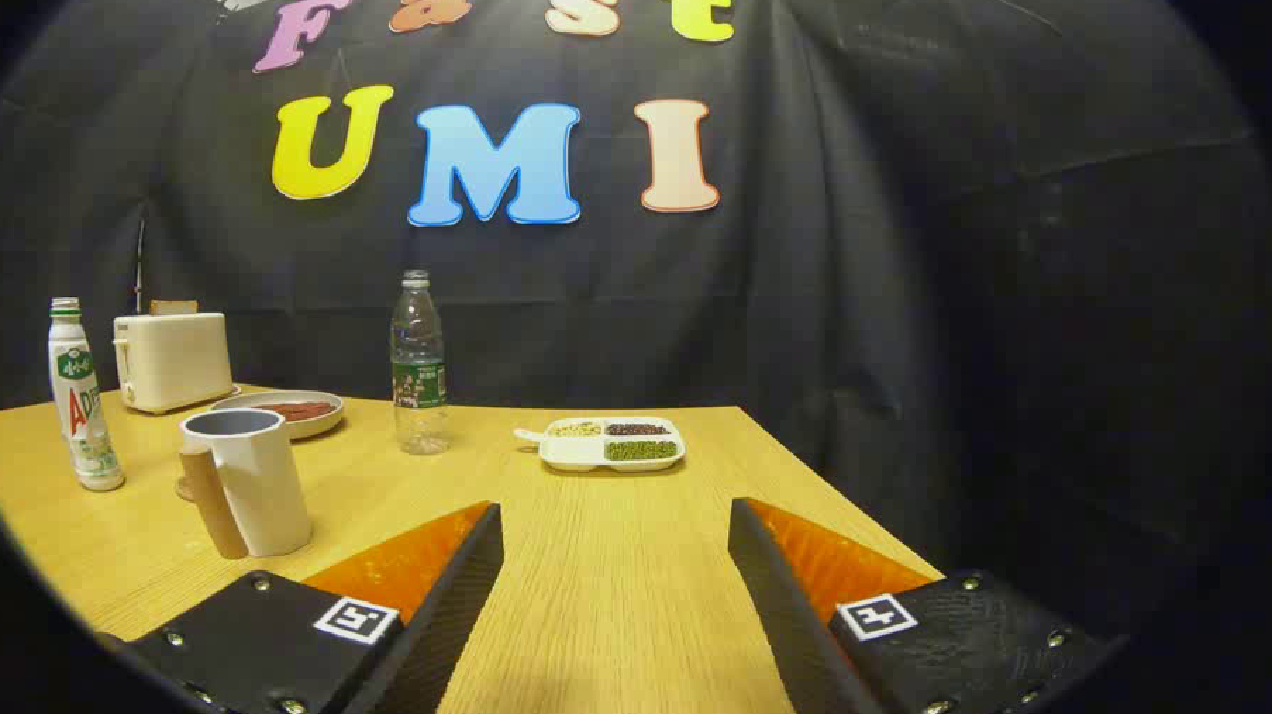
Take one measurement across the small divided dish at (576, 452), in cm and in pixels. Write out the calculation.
Physical size ≈ 15.6 cm
Edges: (535, 443), (683, 443)
Size in the image = 683 - 535 = 148 px
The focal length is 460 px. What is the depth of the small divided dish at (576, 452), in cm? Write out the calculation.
Depth = focal length * physical size / size in the image = 460 * 15.6 / 148 = 48.5 cm
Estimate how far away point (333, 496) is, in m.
0.33
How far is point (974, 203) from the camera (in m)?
0.61
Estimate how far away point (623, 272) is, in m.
0.88
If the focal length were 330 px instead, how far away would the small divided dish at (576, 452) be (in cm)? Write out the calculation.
Depth = focal length * physical size / size in the image = 330 * 15.6 / 148 = 34.8 cm
